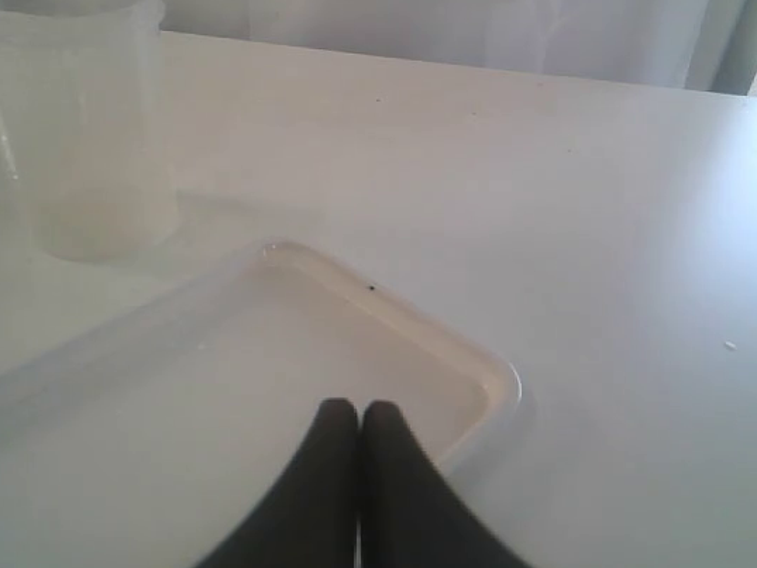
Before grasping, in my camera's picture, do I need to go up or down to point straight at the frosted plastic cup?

up

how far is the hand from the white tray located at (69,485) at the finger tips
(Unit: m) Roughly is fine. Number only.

0.19

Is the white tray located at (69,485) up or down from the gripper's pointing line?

down

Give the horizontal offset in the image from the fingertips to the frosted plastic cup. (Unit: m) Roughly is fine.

left by 0.12

